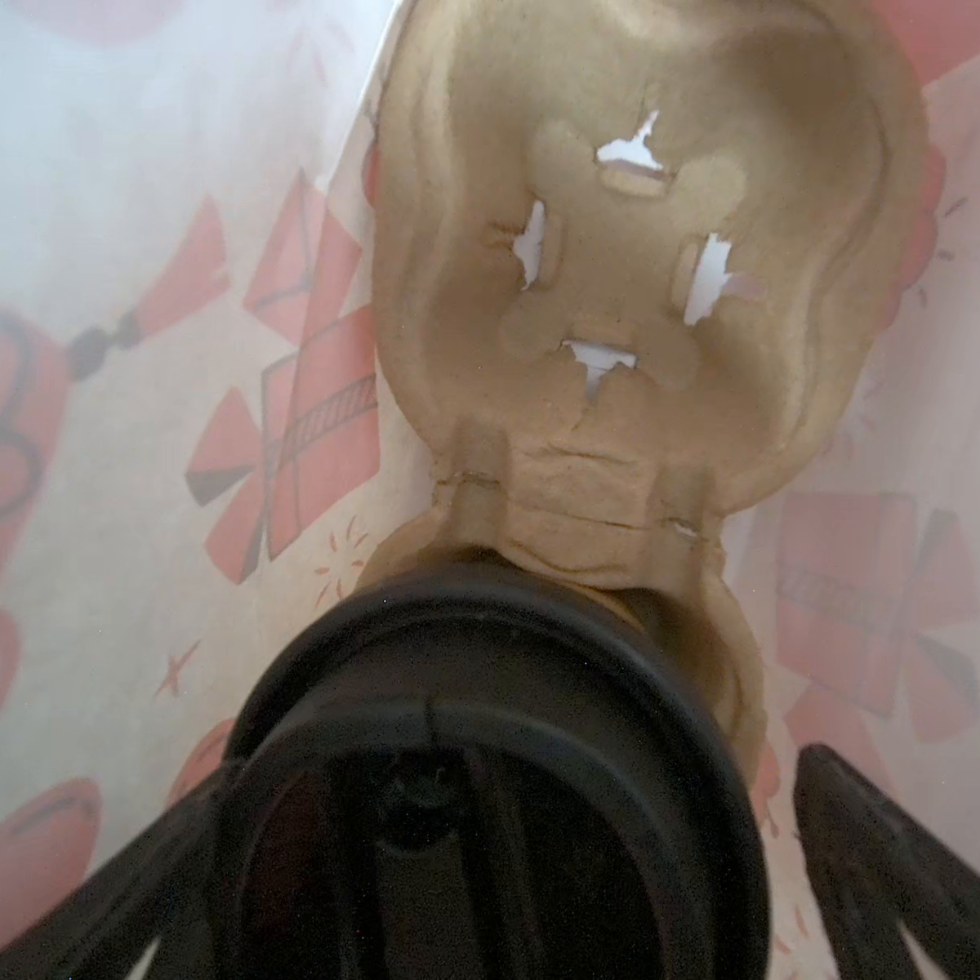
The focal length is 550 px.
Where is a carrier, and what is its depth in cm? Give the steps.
Pixel: (619, 264)
Endpoints: (372, 262), (849, 399)
Span in pixels = sqrt((849 - 372)**2 + (399 - 262)**2) = 496 px
Real span ~ 11.9 cm
Distance = focal length * real span / span in pixels = 550 * 11.9 / 496 = 13.2 cm
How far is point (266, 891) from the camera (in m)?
0.085
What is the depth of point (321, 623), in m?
0.096
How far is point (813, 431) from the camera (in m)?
0.136
